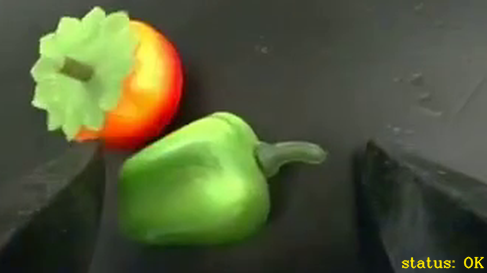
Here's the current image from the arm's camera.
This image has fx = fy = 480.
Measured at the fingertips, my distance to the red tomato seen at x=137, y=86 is 2.8 cm.
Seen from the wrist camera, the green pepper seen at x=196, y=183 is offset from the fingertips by 0.9 cm to the left.
